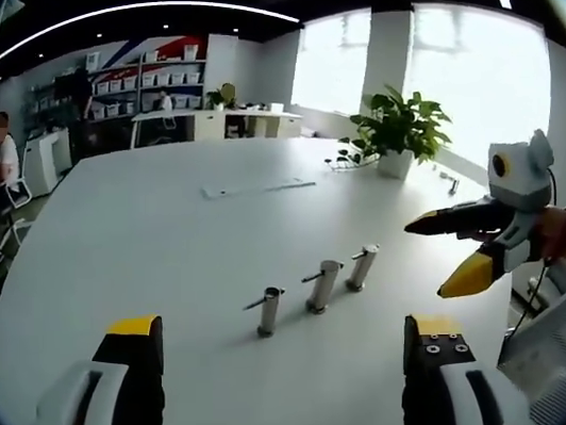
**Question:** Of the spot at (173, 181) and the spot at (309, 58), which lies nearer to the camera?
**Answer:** the spot at (173, 181)

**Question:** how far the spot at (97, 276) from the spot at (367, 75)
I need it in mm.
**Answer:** 3268 mm

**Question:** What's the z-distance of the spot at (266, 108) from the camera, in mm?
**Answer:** 3695 mm

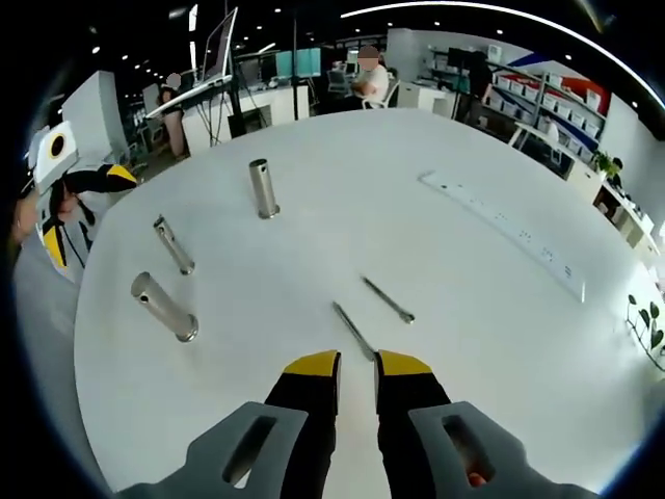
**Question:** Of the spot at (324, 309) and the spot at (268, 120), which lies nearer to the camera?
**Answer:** the spot at (324, 309)

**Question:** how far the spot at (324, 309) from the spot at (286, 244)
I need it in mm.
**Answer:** 79 mm

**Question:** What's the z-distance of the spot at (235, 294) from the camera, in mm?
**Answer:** 166 mm

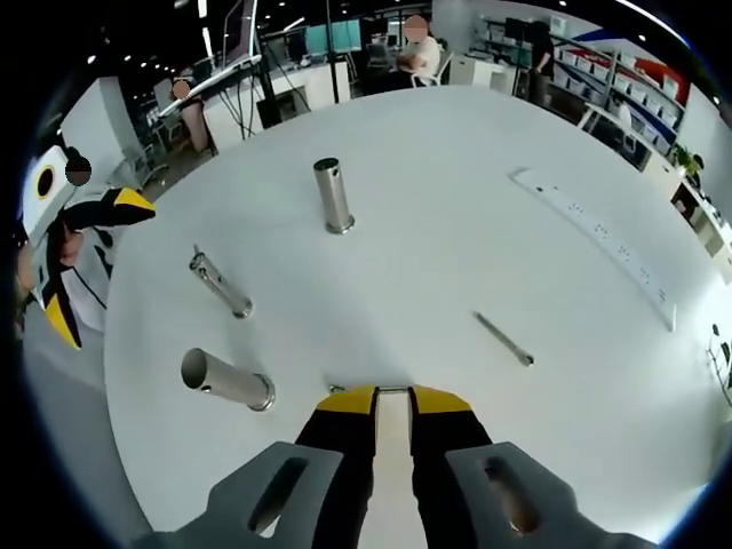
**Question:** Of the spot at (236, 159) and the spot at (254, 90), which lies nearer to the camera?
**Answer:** the spot at (236, 159)

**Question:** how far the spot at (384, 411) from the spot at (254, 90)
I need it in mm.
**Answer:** 1990 mm

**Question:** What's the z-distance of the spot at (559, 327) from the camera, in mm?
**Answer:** 146 mm

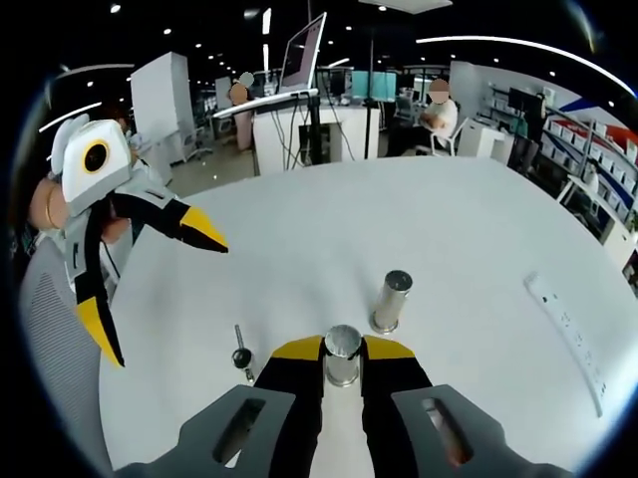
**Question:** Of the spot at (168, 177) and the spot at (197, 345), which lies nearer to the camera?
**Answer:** the spot at (197, 345)

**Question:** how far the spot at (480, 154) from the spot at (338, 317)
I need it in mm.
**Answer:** 3478 mm

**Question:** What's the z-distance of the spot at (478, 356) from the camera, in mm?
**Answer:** 140 mm

